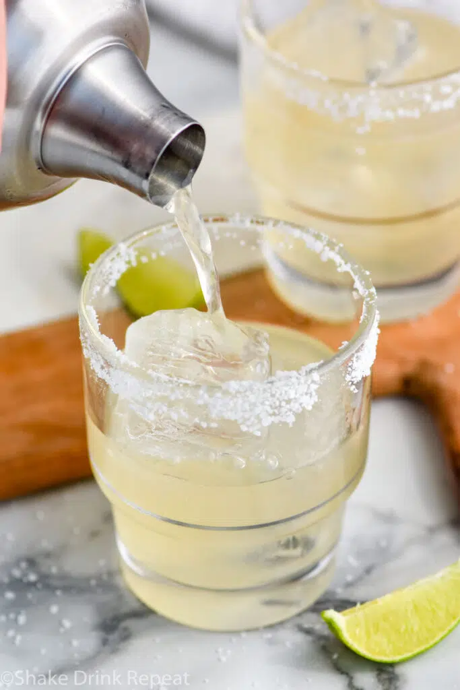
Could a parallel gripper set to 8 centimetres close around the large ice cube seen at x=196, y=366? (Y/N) Y
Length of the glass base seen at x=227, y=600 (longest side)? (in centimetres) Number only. 5.6
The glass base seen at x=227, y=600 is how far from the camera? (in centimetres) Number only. 45.2
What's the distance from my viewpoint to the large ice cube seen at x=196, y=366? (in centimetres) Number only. 43.7
